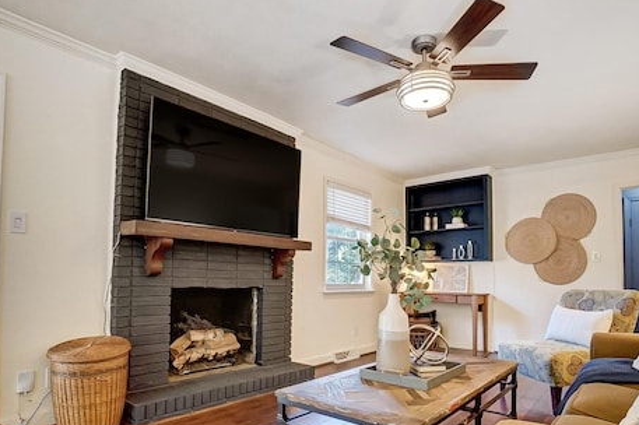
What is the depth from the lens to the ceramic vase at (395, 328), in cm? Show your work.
Edge pixels: (396, 293), (393, 373)
True span across the line of sight ~ 37.0 cm
Span in the image = sqrt((396 - 393)**2 + (373 - 293)**2) = 80 px
Focal length ~ 390 px
Depth = focal length * true span / span in the image = 390 * 37.0 / 80 = 180.4 cm
